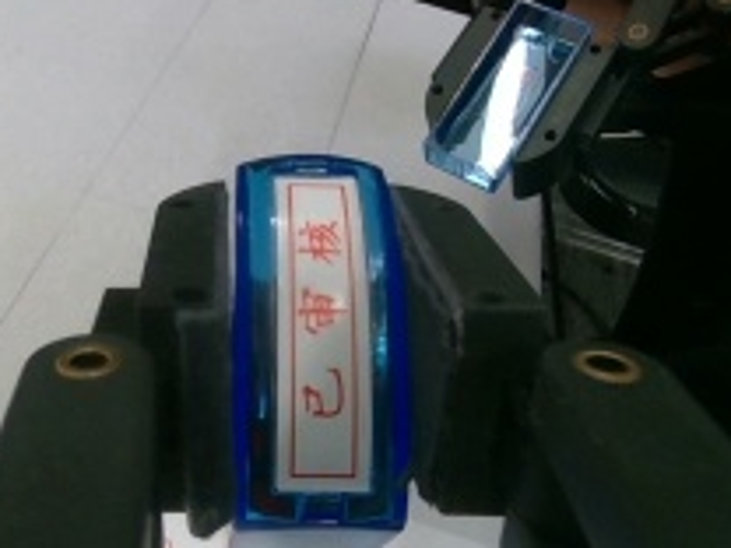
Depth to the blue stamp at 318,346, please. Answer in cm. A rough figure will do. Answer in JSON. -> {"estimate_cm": 9}
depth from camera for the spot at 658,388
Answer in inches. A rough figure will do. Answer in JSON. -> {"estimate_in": 3}
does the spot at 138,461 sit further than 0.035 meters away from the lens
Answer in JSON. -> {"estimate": true}
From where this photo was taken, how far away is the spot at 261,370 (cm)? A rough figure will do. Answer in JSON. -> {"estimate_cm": 9}
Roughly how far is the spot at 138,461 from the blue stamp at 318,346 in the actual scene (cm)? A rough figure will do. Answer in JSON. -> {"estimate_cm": 3}
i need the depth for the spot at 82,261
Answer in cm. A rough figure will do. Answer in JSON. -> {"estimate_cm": 29}
